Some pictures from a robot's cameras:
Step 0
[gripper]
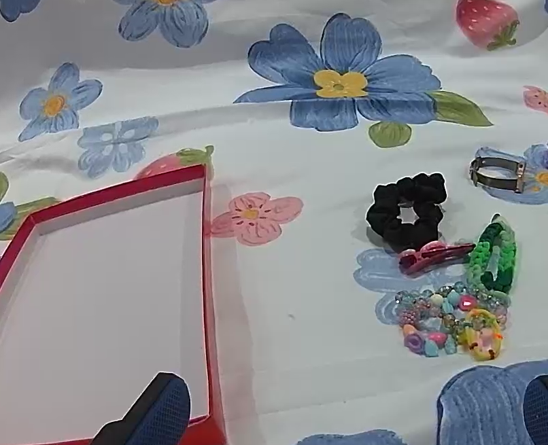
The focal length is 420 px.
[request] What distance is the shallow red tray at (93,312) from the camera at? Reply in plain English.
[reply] The estimated depth of the shallow red tray at (93,312) from the camera is 294 millimetres.
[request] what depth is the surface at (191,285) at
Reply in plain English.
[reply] The surface at (191,285) sits 301 millimetres from the camera.
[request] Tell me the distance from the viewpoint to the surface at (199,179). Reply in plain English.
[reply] Relative to the camera, the surface at (199,179) sits at a depth of 415 millimetres.
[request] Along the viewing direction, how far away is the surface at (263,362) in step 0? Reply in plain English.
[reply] The camera sees the surface at (263,362) in step 0 at a depth of 233 millimetres.
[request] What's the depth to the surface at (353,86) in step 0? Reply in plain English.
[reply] Looking through the camera, the surface at (353,86) in step 0 is about 554 millimetres away.
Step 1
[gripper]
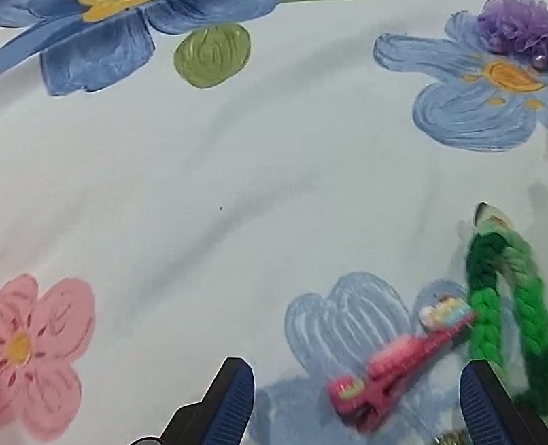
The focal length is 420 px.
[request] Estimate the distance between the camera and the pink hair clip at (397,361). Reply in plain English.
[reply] From the look of it, the pink hair clip at (397,361) is 126 millimetres from the camera.
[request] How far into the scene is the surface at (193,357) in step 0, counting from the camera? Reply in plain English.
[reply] The surface at (193,357) in step 0 lies at roughly 243 millimetres from the camera.
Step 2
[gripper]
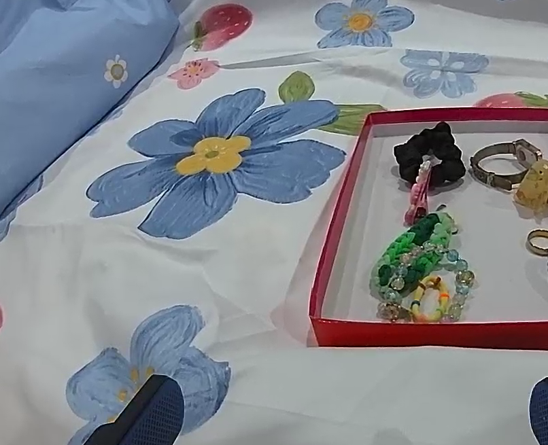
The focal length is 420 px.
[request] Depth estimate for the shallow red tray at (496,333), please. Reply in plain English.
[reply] The shallow red tray at (496,333) appears at a camera distance of 174 millimetres.
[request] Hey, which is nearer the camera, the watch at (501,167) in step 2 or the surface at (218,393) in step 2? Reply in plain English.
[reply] Comparing how far the watch at (501,167) in step 2 and the surface at (218,393) in step 2 are from the camera, the nearer is the surface at (218,393) in step 2.
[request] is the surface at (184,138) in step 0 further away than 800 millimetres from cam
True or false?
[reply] False
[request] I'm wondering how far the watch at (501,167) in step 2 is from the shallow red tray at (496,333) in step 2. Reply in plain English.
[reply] The distance of the shallow red tray at (496,333) in step 2 from the watch at (501,167) in step 2 is about 209 millimetres.
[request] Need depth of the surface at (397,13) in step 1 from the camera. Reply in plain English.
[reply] The camera's distance to the surface at (397,13) in step 1 comes out to 270 millimetres.
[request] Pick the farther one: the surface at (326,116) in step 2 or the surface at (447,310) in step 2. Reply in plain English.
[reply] For the surface at (326,116) in step 2 versus the surface at (447,310) in step 2, the deeper object is the surface at (326,116) in step 2.
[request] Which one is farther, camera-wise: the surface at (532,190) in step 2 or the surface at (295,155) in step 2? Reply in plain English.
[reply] In terms of distance to the camera, between the surface at (532,190) in step 2 and the surface at (295,155) in step 2 the larger belongs to the surface at (295,155) in step 2.
